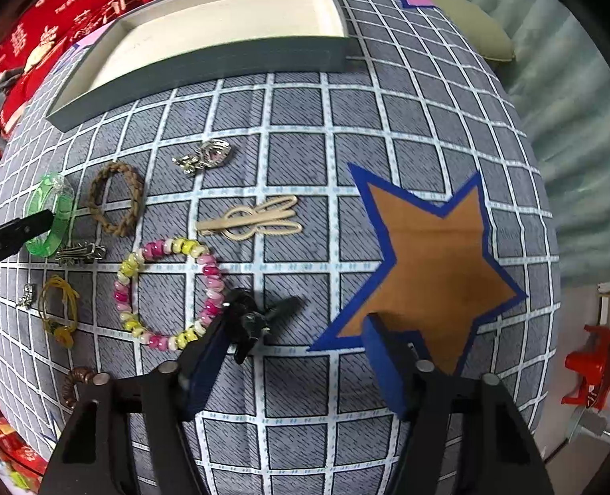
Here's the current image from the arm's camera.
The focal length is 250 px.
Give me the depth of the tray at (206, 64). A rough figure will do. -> Its depth is about 13 cm.
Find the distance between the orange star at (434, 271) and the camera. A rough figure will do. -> 13 cm or so.
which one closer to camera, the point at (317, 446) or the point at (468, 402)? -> The point at (468, 402) is closer to the camera.
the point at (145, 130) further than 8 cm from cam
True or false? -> True
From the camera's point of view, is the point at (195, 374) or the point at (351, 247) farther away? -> That would be the point at (351, 247).
